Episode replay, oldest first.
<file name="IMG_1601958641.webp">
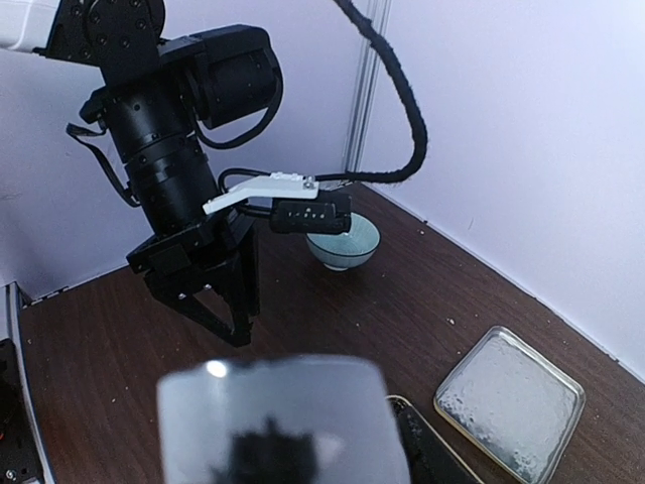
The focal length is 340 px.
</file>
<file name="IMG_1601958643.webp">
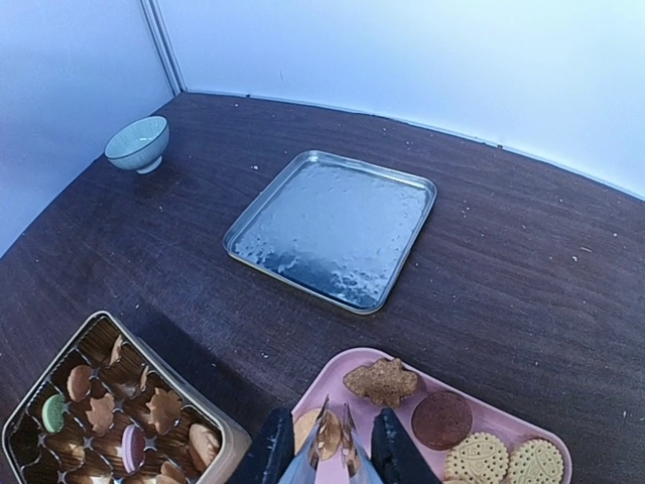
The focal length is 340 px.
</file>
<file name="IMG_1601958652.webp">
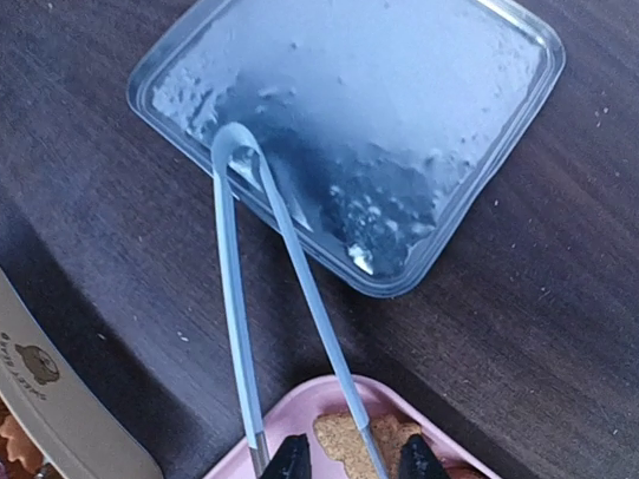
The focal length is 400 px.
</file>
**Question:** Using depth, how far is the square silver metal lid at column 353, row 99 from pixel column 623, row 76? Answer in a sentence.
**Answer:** The distance separating the square silver metal lid at column 353, row 99 and pixel column 623, row 76 is roughly 18.0 cm.

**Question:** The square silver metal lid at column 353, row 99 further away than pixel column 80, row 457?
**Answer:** Yes.

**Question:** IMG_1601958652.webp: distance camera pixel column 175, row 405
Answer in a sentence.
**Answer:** From where the picture was taken, pixel column 175, row 405 is about 17.9 cm away.

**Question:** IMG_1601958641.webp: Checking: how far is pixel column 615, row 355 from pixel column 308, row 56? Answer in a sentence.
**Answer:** The direct distance between pixel column 615, row 355 and pixel column 308, row 56 works out to 77.5 cm.

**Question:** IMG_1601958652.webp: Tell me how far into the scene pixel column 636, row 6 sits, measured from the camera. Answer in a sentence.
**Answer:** In camera coordinates, pixel column 636, row 6 has a depth of 19.7 cm.

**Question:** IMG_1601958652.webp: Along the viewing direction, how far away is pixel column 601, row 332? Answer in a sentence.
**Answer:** The z-distance from the camera to pixel column 601, row 332 is 17.1 cm.

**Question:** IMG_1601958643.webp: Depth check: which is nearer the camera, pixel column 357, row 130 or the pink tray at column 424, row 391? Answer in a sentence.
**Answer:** Between pixel column 357, row 130 and the pink tray at column 424, row 391, the one more in the foreground is the pink tray at column 424, row 391.

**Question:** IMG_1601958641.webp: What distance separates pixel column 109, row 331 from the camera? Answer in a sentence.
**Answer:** From where the picture was taken, pixel column 109, row 331 is about 36.3 cm away.

